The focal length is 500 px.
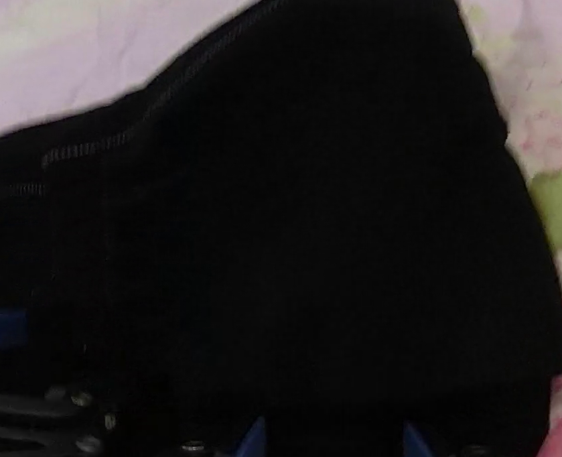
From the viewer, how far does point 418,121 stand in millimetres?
183

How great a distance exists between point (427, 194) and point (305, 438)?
0.308 feet

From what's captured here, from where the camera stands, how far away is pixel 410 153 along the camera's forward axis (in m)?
0.180

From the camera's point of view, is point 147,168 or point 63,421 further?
point 147,168

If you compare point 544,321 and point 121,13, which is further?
point 121,13

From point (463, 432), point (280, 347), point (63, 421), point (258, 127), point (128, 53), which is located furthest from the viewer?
point (128, 53)

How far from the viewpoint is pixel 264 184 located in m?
0.199

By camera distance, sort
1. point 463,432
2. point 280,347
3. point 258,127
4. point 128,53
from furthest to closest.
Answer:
1. point 128,53
2. point 258,127
3. point 280,347
4. point 463,432

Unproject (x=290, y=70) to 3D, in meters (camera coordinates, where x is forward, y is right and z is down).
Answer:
(0.205, 0.003, -0.067)

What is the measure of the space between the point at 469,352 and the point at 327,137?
9.7 centimetres

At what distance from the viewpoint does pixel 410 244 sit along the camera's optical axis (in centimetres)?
16.7

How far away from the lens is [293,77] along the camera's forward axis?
0.204m

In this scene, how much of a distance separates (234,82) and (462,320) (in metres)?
0.138

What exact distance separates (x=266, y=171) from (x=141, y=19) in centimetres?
32.0

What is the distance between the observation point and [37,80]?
439mm

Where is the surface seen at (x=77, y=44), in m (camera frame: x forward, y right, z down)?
(0.450, -0.205, -0.189)

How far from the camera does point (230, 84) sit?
21.5 centimetres

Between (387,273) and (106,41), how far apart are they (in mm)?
386

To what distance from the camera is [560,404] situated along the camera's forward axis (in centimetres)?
14.6

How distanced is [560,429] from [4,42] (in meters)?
0.689

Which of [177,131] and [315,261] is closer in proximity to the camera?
[315,261]

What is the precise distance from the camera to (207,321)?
0.182 metres

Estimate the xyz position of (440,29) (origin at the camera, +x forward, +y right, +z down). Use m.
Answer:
(0.189, 0.063, -0.084)
